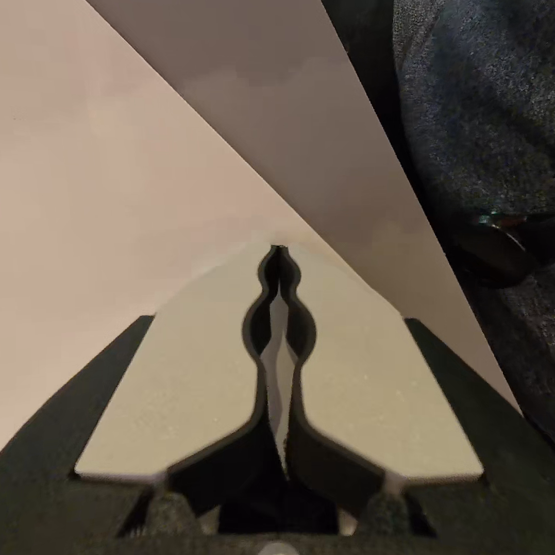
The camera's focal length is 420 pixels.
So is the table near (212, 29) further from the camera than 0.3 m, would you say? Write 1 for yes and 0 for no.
0
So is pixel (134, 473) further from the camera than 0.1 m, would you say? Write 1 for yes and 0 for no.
0
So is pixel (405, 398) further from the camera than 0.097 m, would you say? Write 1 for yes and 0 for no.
0
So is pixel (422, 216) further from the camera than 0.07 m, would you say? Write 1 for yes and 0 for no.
1
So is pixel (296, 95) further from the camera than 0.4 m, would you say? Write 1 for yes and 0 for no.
0
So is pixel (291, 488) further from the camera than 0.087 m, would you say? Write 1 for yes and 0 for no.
1
